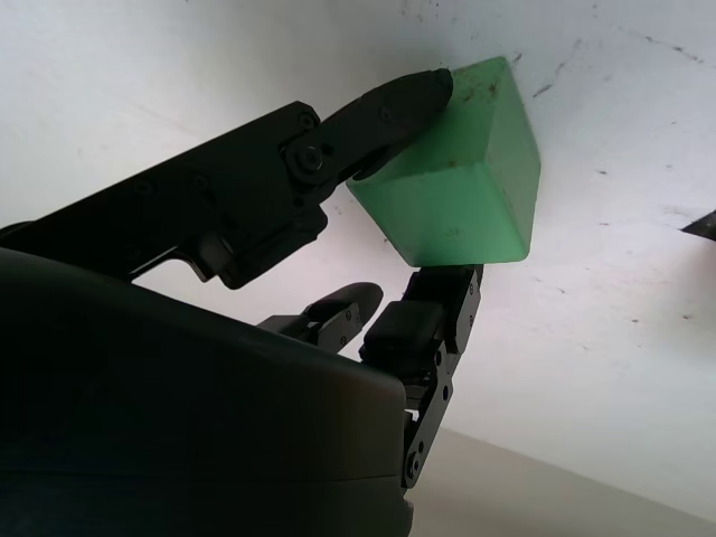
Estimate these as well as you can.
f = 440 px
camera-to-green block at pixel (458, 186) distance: 0.13 m.
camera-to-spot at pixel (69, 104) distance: 0.24 m.
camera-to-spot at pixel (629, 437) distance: 0.45 m.
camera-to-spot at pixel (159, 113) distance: 0.22 m.
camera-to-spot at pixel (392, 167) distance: 0.14 m.
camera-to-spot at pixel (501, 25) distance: 0.13 m.
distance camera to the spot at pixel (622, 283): 0.23 m.
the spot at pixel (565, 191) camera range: 0.18 m.
